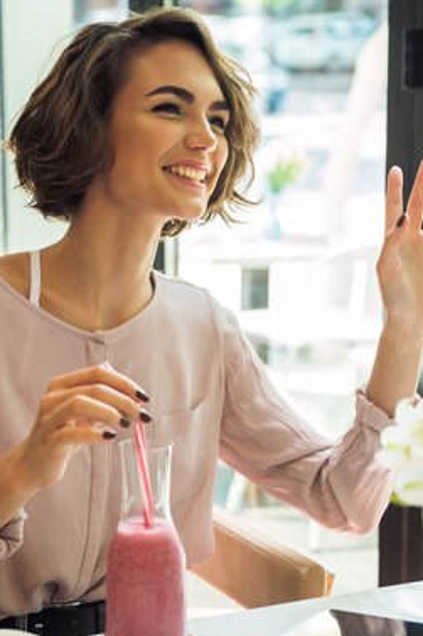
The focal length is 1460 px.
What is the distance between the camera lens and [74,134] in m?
1.85

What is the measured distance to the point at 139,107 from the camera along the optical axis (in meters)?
1.85

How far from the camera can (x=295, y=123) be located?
327 centimetres

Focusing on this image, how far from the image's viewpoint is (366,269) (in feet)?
9.56

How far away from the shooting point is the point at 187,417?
1.86 metres

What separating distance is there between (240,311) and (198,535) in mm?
1559

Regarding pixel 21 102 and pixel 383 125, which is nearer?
pixel 383 125

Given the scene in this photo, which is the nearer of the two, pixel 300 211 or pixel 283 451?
pixel 283 451

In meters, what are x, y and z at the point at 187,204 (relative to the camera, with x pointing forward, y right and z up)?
(1.81, -0.03, 0.14)

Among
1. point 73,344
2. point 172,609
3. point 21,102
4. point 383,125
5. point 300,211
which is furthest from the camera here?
point 21,102

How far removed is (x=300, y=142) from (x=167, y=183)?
1.47 meters

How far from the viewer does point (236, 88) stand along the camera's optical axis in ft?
6.32

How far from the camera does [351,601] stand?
1.57m

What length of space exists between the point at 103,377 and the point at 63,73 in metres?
0.66

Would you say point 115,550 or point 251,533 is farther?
point 251,533

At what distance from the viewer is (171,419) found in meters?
1.85

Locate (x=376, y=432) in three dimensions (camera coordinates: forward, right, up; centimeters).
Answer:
(174, 20, -14)

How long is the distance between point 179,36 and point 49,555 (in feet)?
2.27

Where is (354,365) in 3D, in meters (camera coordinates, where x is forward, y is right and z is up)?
(3.00, 0.29, -0.10)

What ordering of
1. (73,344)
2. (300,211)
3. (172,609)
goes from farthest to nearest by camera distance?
1. (300,211)
2. (73,344)
3. (172,609)

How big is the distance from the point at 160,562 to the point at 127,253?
1.95 ft

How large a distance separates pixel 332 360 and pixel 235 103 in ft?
4.08

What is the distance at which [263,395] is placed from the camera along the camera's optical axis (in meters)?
1.93
